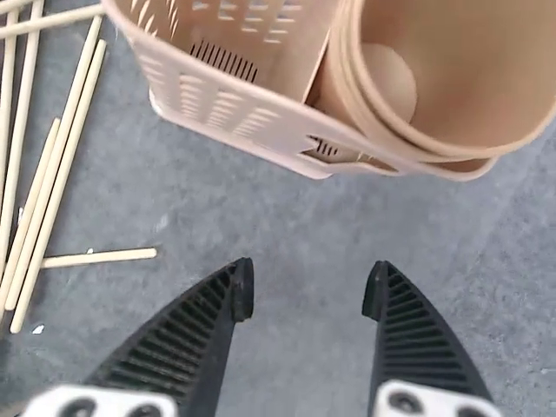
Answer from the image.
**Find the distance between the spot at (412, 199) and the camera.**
The camera is 32.3 cm from the spot at (412, 199).

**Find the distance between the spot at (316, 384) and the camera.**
The camera is 31.0 cm from the spot at (316, 384).

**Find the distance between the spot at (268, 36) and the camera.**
The camera is 22.9 cm from the spot at (268, 36).

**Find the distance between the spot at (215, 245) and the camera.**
The camera is 28.3 cm from the spot at (215, 245).

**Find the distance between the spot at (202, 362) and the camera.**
The camera is 8.6 cm from the spot at (202, 362).

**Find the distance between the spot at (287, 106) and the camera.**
The camera is 13.4 cm from the spot at (287, 106).

